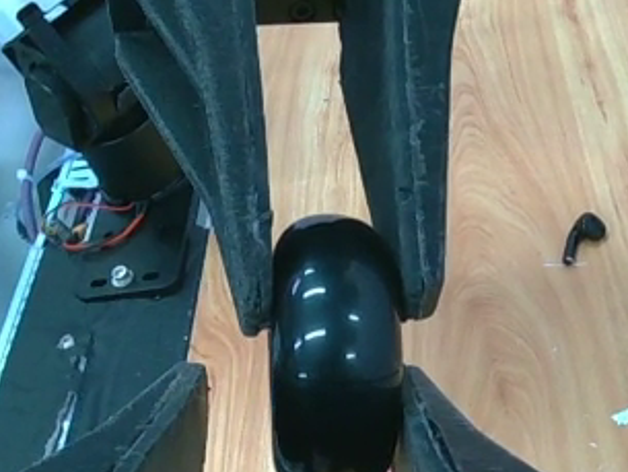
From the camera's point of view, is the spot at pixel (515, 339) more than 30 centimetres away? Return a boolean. True
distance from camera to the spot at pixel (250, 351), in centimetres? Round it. 44
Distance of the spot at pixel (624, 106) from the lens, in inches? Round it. 19
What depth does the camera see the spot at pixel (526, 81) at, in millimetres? 531
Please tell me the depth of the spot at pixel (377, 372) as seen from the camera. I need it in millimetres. 117
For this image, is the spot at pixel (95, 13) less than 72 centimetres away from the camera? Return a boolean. True
